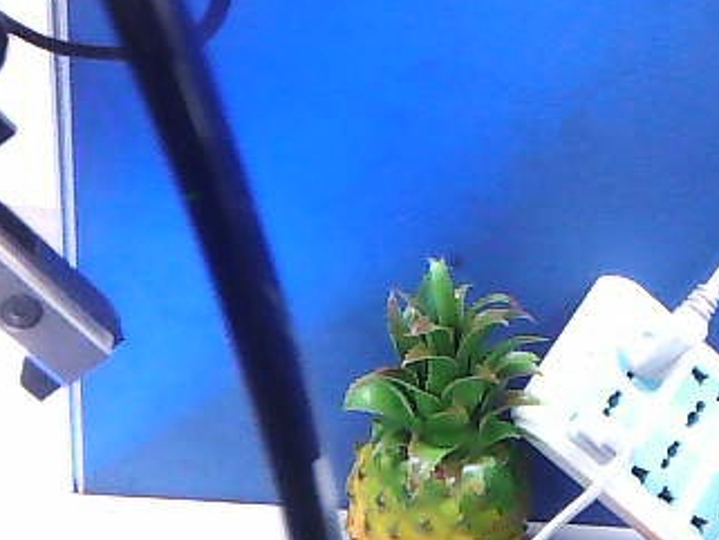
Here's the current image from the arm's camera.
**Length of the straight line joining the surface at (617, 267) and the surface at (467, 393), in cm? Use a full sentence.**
The distance of the surface at (617, 267) from the surface at (467, 393) is about 11.6 cm.

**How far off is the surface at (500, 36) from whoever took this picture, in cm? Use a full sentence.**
The camera sees the surface at (500, 36) at a depth of 46.3 cm.

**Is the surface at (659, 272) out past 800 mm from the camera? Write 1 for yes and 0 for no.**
0

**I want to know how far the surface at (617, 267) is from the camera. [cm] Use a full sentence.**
The range from the camera to the surface at (617, 267) is 53.7 cm.

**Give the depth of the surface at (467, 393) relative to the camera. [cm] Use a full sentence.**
In this image, the depth of the surface at (467, 393) is roughly 48.7 cm.

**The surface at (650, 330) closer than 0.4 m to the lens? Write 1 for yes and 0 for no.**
0

